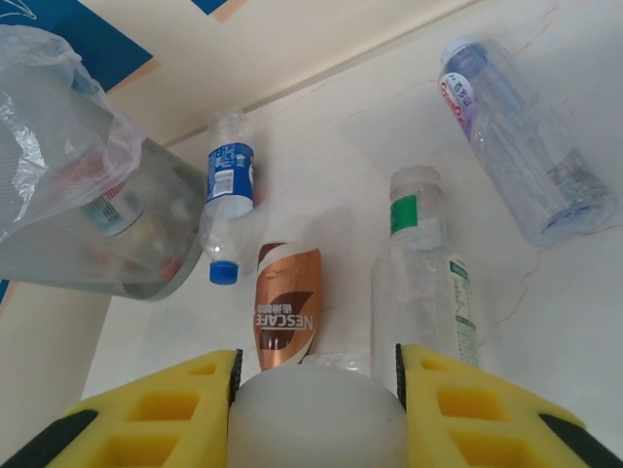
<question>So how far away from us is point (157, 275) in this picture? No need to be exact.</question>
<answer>49 cm</answer>
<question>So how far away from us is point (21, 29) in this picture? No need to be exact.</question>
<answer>36 cm</answer>
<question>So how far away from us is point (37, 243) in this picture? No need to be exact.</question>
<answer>38 cm</answer>
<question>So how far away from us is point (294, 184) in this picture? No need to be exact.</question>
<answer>44 cm</answer>
